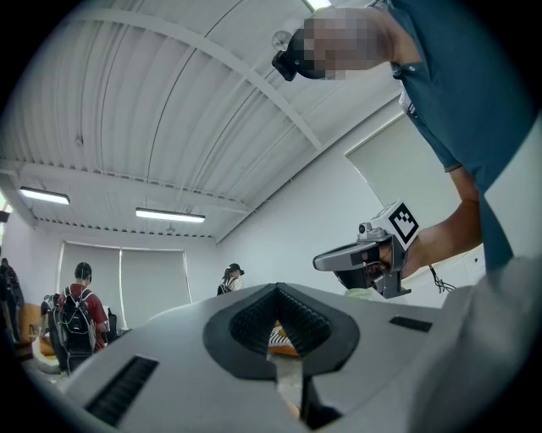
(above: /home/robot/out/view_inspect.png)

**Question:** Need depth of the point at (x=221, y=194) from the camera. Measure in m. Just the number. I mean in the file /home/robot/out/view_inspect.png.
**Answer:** 2.32

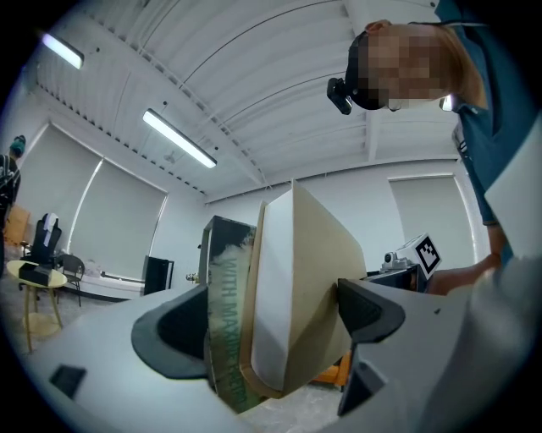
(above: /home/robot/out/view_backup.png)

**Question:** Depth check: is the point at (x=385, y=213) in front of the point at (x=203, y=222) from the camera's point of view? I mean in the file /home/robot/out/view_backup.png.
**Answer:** yes

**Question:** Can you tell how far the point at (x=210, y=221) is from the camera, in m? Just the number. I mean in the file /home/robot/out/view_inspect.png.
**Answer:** 3.01

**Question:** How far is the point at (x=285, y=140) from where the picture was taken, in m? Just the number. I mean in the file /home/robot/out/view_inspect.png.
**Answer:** 1.70

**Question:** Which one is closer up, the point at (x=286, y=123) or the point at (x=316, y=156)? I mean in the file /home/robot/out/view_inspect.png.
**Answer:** point at (x=286, y=123)

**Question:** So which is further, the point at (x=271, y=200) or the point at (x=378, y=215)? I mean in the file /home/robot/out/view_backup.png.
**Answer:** point at (x=271, y=200)

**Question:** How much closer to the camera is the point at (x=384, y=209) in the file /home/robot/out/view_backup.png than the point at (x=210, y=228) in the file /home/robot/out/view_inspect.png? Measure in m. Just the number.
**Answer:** 1.91

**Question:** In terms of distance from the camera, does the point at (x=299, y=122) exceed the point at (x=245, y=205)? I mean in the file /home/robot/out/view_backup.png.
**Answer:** no

